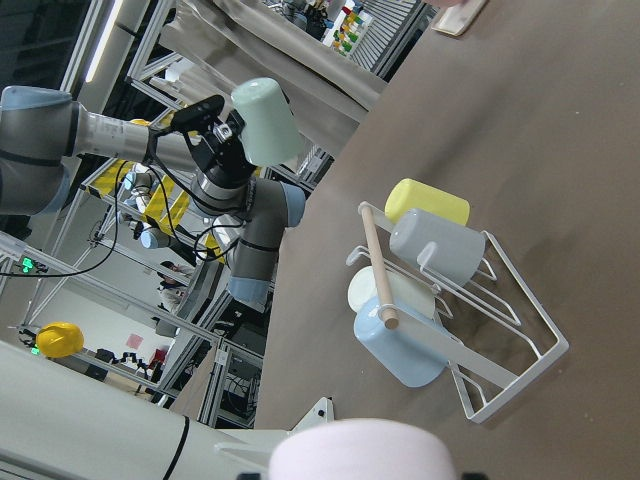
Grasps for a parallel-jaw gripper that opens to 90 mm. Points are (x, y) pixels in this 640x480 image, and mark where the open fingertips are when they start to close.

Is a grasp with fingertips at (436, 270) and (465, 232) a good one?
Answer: No

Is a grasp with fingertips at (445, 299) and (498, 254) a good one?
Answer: No

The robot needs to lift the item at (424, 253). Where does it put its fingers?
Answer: [[428, 291], [470, 248]]

